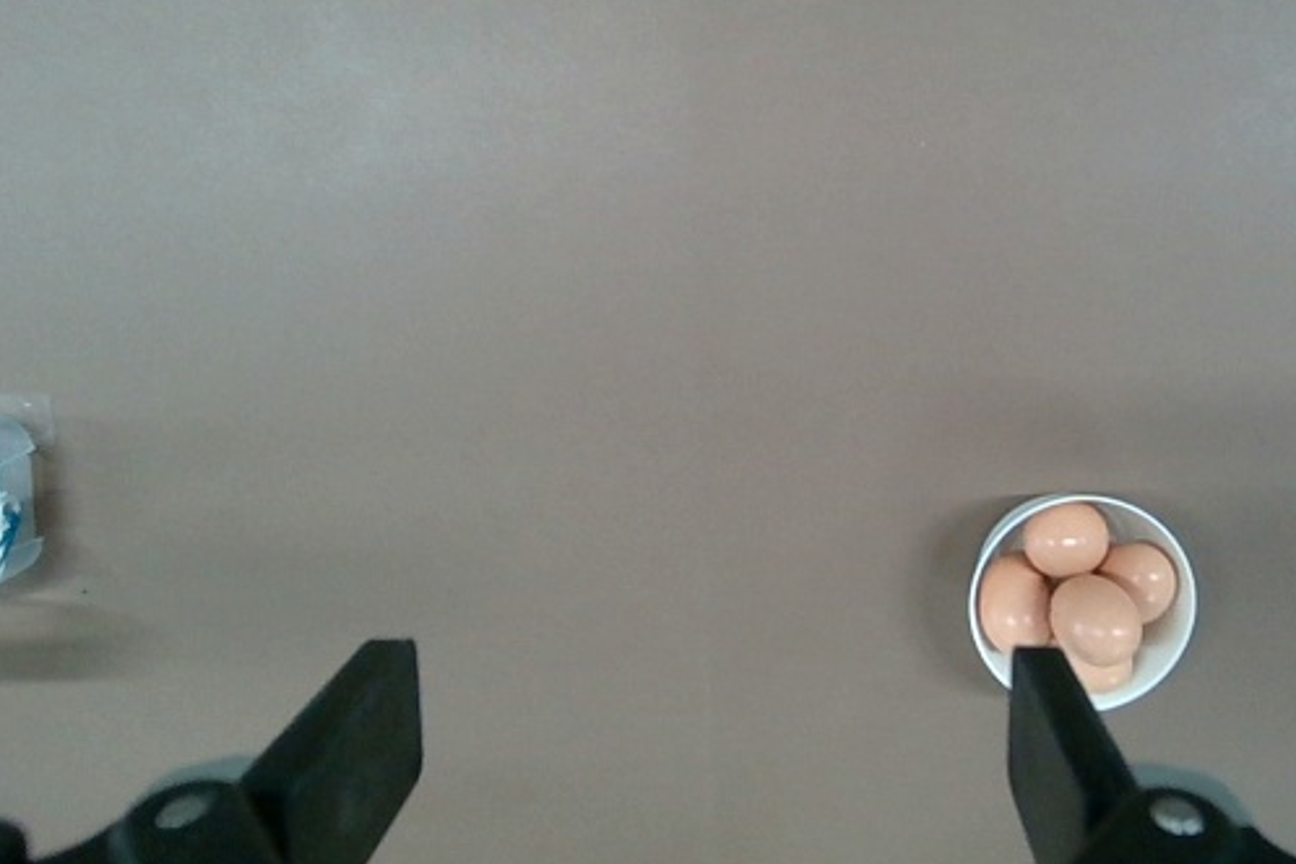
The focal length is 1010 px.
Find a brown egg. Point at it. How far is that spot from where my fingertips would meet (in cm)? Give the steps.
Where the fingertips would meet: pixel (723, 667), depth ≈ 16.4 cm
Brown egg: pixel (1091, 615), depth ≈ 50.0 cm
Ahead = object depth - fingertip depth = 50.0 - 16.4 = 33.6 cm
Right of the fingertips ≈ 16.1 cm
Down from the fingertips ≈ 9.7 cm
Total distance = √(ahead² + right² + down²) = √(33.6² + 16.1² + 9.7²) = 38.5 cm
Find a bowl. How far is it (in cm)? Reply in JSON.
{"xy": [1167, 636], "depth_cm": 52.8}
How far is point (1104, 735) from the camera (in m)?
0.12
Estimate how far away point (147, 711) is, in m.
0.59
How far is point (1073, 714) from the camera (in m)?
0.12
